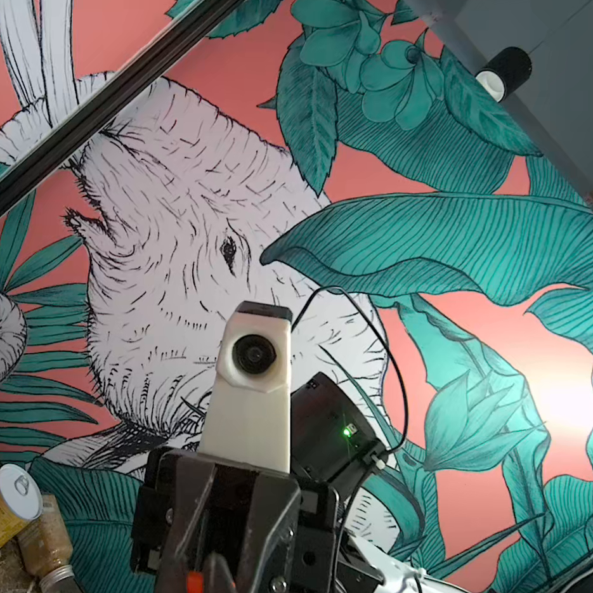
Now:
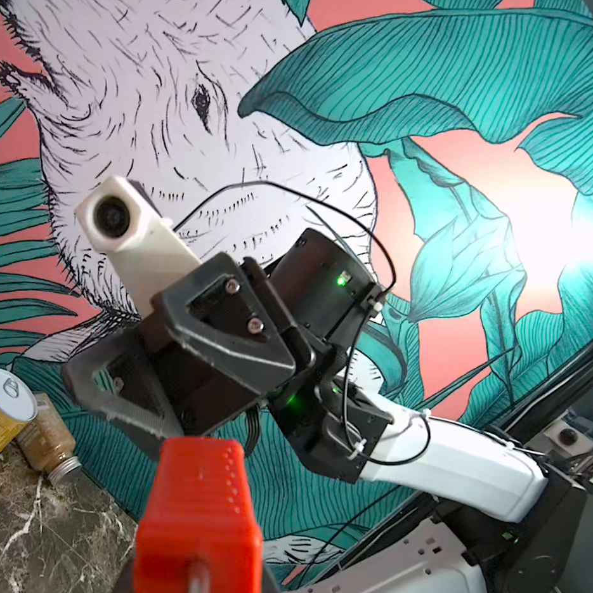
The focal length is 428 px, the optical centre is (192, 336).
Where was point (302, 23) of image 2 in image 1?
[319, 195]
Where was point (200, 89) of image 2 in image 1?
[228, 240]
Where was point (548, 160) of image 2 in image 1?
[559, 325]
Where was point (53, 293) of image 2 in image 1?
[79, 401]
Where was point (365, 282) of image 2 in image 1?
moved
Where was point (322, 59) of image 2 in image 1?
[336, 223]
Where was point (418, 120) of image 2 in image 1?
[426, 279]
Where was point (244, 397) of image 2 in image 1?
moved
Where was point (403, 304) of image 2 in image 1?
[417, 450]
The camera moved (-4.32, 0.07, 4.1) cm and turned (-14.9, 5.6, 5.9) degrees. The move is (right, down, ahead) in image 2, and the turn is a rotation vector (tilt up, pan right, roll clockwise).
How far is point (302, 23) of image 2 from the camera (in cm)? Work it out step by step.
In image 1: (319, 195)
Lens distortion: small, but non-square pixels can throw off triangulation
Depth ≈ 59.1 cm
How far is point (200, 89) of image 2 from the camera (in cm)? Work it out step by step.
In image 1: (228, 240)
Lens distortion: small, but non-square pixels can throw off triangulation
Depth ≈ 61.1 cm
